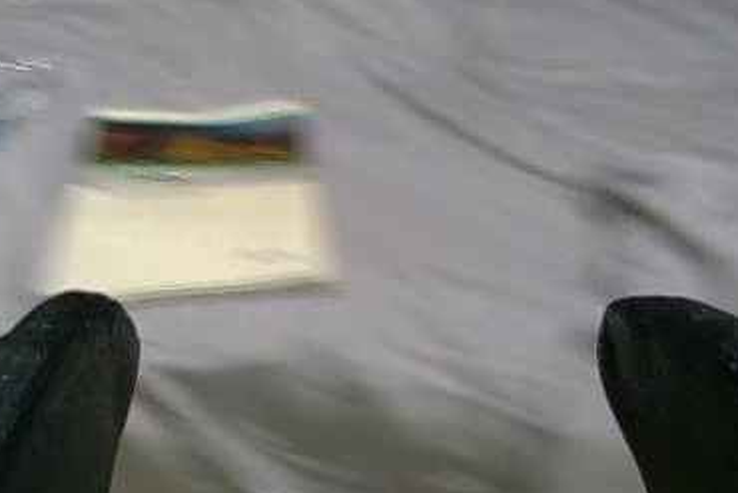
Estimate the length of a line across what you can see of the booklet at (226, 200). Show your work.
Real size ≈ 20.7 cm
Endpoints: (61, 206), (325, 197)
Size in pixels = √((325 - 61)² + (206 - 197)²) = 264 px
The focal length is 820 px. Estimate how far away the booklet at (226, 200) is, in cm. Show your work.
Depth = focal length · real size / size in pixels = 820 · 20.7 / 264 = 64.3 cm
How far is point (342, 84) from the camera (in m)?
0.846
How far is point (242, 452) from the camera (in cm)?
52.3
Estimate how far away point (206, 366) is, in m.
0.518
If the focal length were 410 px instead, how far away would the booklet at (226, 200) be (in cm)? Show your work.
Depth = focal length · real size / size in pixels = 410 · 20.7 / 264 = 32.1 cm
